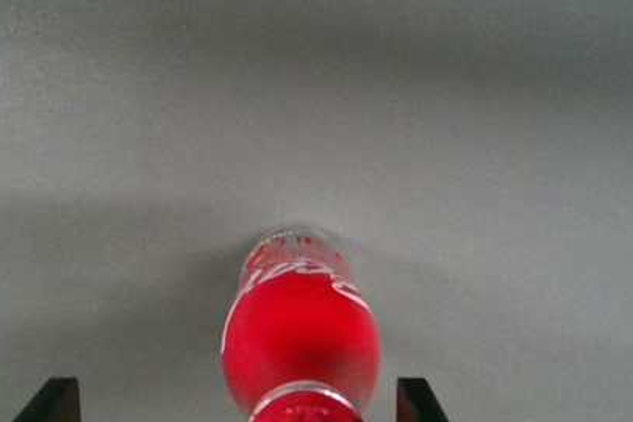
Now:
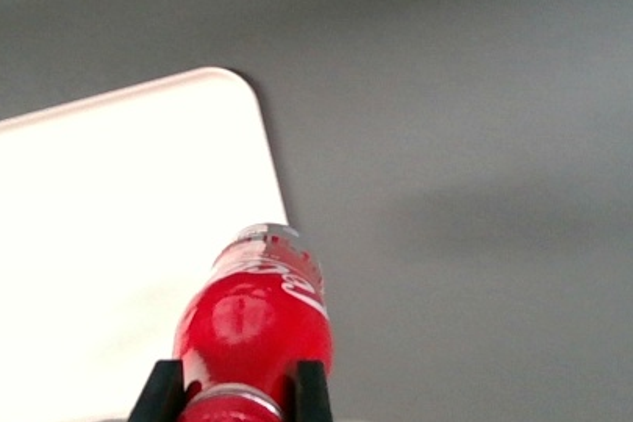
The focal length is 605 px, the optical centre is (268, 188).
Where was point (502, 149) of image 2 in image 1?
[24, 304]
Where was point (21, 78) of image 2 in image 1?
out of view
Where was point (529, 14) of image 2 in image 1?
[117, 131]
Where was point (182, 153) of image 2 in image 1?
out of view
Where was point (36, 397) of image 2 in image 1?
out of view
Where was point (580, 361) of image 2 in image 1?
out of view
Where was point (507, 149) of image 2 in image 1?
[30, 307]
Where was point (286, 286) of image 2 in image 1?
moved
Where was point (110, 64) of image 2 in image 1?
out of view
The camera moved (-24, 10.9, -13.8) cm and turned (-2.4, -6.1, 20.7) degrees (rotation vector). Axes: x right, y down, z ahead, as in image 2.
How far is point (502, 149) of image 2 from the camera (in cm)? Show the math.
Same point in image 1: (24, 304)
Lens distortion: small
Corrected for the turn = (24, 304) rotated by (2.4, 6.1, -20.7) degrees = (146, 339)
Disparity in x = 146 - 502 = -356 px
Pixels from centre = 146 - 268 = -122 px
Depth = (focal length · move right - pixels from centre · move ahead) / disparity = (605 · (-24) - (-122) · (-13.8)) / (-356) = (-14520 - 1683.6) / (-356) = -16203.6 / (-356) = 45.5 cm
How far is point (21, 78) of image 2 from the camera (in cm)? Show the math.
Same point in image 1: out of view, so can't triangulate
Depth ≈ 47.0 cm
